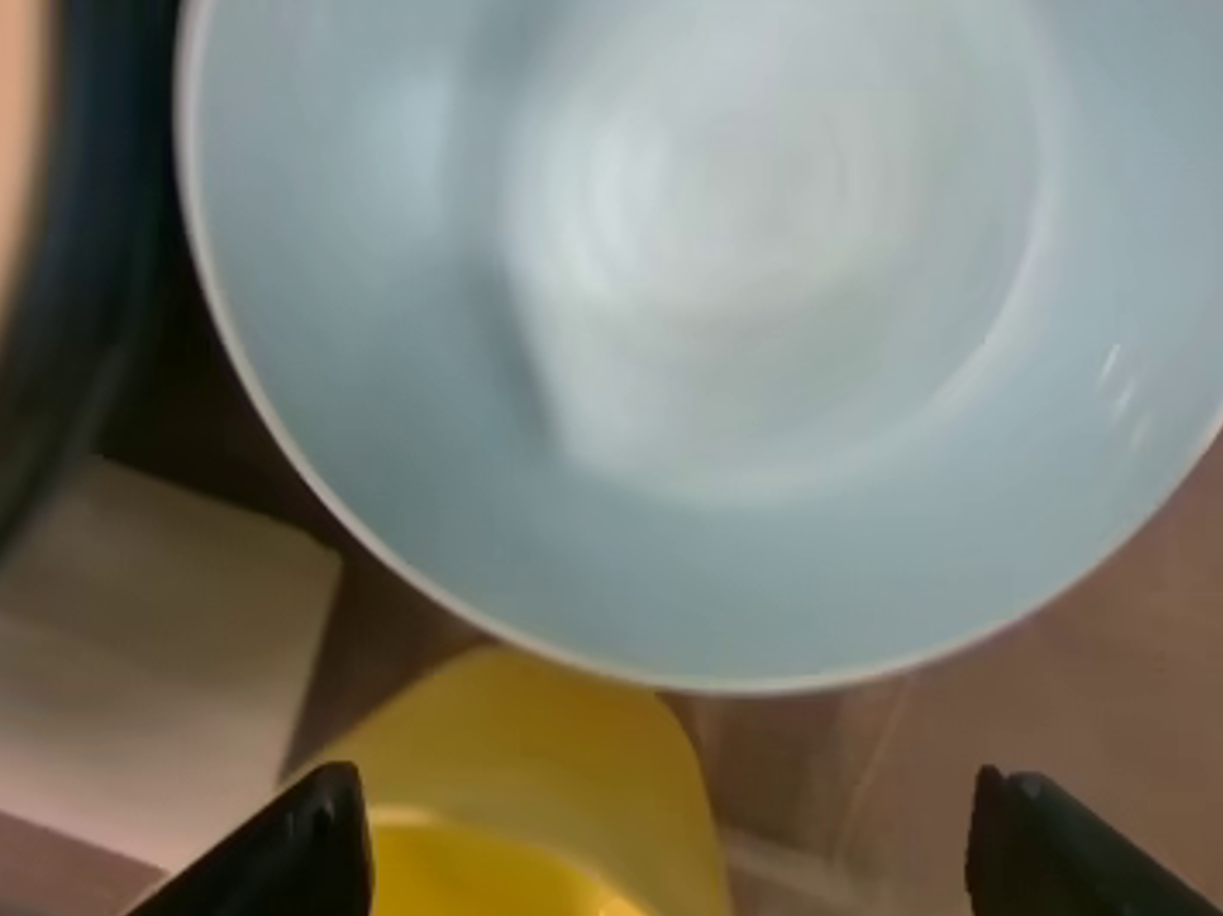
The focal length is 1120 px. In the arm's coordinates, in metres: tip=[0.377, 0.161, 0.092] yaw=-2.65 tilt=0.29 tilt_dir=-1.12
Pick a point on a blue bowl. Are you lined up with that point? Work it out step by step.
Blue bowl: pixel (728, 497)
Going straight down, the gripper lands at: (696, 680)
Gap right in the image ~ 0.004 m
Gap up in the image ~ 0.012 m
Image right, in the arm's axes = (cos(yaw), sin(yaw)) = (cos(-2.65), sin(-2.65)) = (-0.882, -0.472)
Image up, in the arm's axes = (-sin(yaw), cos(yaw)) = (0.472, -0.882)
Move = gap right * image right + gap up * image up = 0.004 * (-0.882, -0.472) + 0.012 * (0.472, -0.882) = (0.002, -0.012) m
Target = tip + move = (0.377, 0.161) + (0.002, -0.012) = (0.379, 0.149) m
Length of the move = sqrt(0.002**2 + (-0.012)**2) = 0.012 m
Lined up (within 0.02 m)? 0.012 < 0.02, so yes
